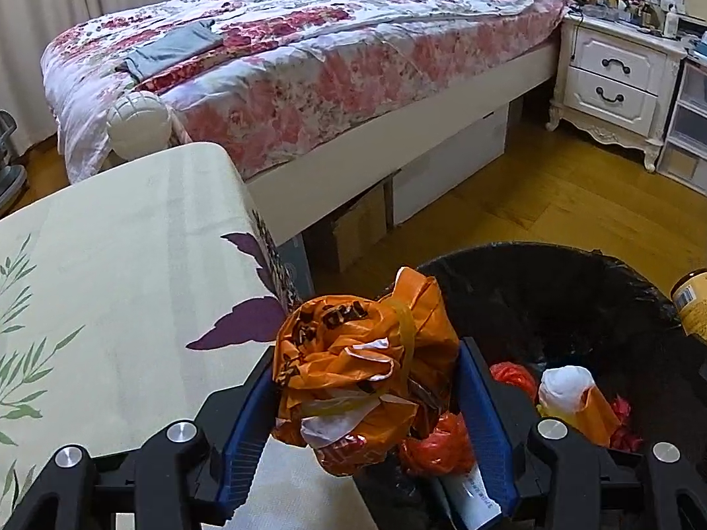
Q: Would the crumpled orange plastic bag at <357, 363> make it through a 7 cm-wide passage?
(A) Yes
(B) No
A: (A) Yes
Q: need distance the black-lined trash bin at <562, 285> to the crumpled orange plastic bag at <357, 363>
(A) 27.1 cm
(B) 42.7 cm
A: (A) 27.1 cm
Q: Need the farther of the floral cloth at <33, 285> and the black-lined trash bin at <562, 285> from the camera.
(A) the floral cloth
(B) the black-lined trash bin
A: (B) the black-lined trash bin
